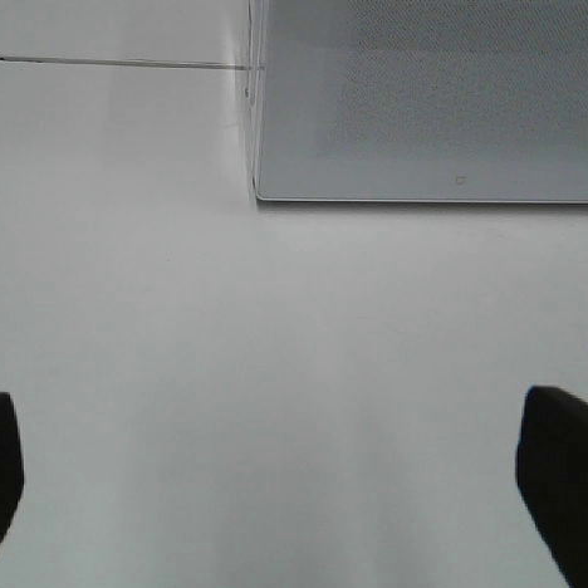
pre-approach fingertip alignment for the microwave located at 465,102: Right: 14.6 cm, then up: 2.8 cm
the microwave located at 465,102 ahead of fingertips along the tool axis: 37.2 cm
